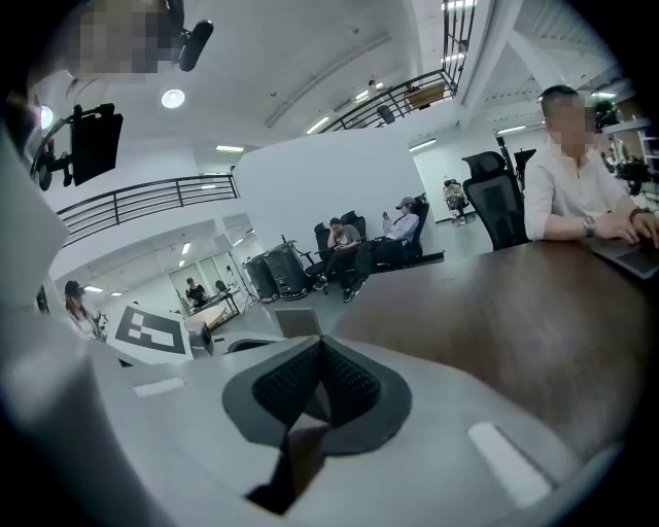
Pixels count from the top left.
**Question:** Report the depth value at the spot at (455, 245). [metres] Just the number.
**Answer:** 2.30

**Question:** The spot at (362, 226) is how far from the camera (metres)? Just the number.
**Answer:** 2.34

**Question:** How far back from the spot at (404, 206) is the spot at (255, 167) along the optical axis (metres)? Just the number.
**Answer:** 1.35

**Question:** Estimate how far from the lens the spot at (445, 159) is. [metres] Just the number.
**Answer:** 3.15

